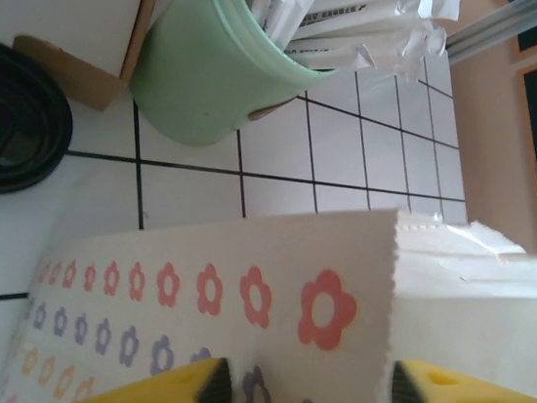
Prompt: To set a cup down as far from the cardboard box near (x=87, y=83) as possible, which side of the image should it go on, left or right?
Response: right

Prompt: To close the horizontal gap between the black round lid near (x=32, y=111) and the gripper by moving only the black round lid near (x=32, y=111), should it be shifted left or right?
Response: right

